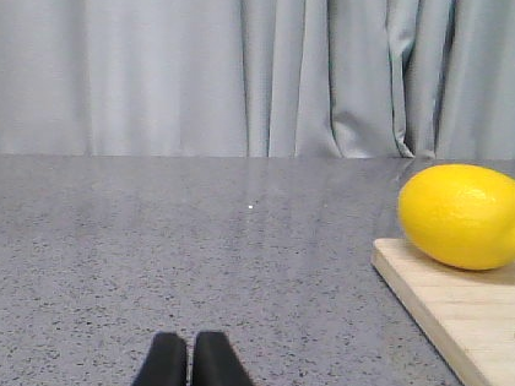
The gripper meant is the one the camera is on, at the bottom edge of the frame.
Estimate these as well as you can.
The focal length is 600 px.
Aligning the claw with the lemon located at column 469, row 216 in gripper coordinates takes 169 millimetres right and 62 millimetres down.
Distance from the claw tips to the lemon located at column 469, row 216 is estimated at 297 millimetres.
